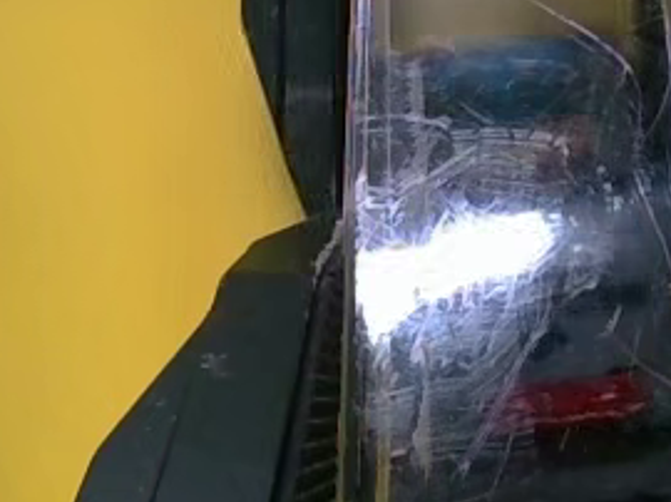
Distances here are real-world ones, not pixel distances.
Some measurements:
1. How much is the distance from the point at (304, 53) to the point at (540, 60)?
4.8 centimeters
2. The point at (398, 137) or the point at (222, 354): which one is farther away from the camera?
the point at (398, 137)
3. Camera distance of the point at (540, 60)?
10.0 centimeters
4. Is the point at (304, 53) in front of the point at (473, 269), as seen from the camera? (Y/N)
N
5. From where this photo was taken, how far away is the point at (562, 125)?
9.7 centimeters
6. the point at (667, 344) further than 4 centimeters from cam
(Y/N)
Y
